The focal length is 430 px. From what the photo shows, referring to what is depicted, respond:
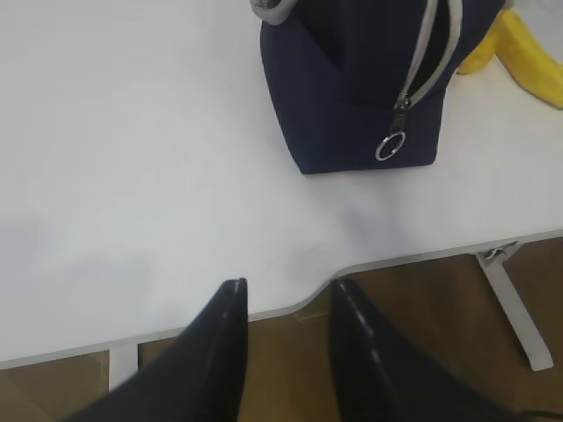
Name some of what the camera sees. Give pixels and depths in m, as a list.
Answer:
- bag (352, 98): 0.321 m

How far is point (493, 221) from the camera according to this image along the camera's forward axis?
38.7 centimetres

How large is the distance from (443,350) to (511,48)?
85.9 cm

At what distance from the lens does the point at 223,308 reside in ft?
0.32

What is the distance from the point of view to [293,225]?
1.209 feet

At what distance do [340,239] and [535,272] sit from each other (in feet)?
3.74

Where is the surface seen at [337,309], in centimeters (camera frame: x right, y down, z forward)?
(1.3, 2.7, 10.2)

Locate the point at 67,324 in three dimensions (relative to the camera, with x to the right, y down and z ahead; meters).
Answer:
(-0.150, 0.090, 0.307)

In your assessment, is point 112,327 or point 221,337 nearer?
point 221,337

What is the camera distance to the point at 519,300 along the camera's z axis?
1188 millimetres

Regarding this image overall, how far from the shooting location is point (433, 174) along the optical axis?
0.41m

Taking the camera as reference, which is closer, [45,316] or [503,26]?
[45,316]

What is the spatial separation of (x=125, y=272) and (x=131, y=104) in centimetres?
18.8

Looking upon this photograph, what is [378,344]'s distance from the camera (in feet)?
0.27

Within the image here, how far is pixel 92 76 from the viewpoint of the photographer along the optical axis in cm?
45.8

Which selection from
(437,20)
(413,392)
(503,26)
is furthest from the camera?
(503,26)

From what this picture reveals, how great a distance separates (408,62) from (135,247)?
9.75 inches

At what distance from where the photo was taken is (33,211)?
0.36 meters
